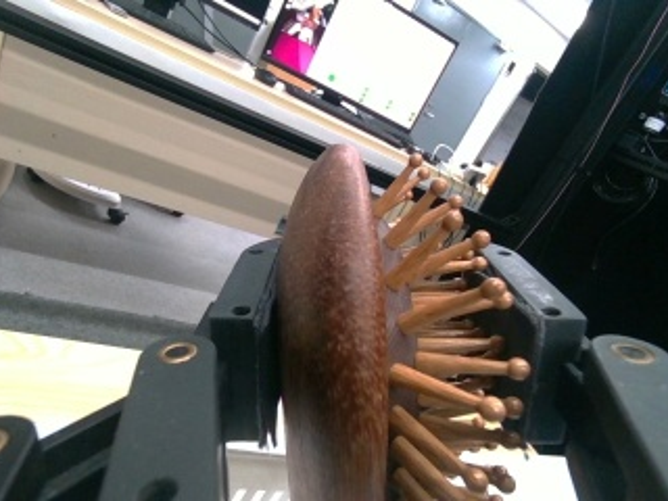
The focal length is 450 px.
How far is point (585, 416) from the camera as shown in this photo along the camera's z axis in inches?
2.88

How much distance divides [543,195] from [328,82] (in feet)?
2.64

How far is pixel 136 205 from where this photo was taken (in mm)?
1902

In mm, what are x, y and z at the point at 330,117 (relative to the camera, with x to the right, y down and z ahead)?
(-10, -417, 1424)

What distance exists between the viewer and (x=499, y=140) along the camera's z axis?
519.0 cm

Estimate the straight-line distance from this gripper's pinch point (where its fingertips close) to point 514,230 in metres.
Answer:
1.31

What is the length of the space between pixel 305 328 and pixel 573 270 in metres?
1.46

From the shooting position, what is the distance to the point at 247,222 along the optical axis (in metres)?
1.40

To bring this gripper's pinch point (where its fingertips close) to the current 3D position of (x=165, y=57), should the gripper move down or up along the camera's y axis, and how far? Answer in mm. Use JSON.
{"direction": "up", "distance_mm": 459}

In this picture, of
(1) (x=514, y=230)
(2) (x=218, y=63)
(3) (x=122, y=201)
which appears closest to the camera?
(2) (x=218, y=63)

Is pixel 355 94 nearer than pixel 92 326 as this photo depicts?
No

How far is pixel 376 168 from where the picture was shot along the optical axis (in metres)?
1.10

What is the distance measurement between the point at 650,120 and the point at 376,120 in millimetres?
843

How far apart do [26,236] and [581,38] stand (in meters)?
1.65

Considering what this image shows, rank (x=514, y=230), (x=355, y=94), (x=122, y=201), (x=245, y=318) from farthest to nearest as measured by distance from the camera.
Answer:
(x=122, y=201) > (x=355, y=94) > (x=514, y=230) > (x=245, y=318)

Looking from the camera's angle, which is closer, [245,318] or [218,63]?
[245,318]

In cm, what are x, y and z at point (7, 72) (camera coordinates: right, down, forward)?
(-73.8, -40.3, 100.9)

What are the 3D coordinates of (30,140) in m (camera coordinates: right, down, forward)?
(-0.744, -0.269, 1.096)

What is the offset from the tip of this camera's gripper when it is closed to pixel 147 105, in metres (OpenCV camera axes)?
(-0.480, -0.373, 1.020)

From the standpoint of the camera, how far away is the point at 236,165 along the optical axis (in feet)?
4.23

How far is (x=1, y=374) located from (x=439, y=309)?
1.018 ft

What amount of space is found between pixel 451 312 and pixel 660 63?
142.1 cm

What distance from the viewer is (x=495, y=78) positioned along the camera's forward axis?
5128 mm

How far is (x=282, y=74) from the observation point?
1531 millimetres

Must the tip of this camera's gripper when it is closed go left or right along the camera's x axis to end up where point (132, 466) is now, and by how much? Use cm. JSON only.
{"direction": "left", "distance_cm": 3.1}

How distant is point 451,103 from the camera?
5.09 meters

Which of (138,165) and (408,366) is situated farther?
(138,165)
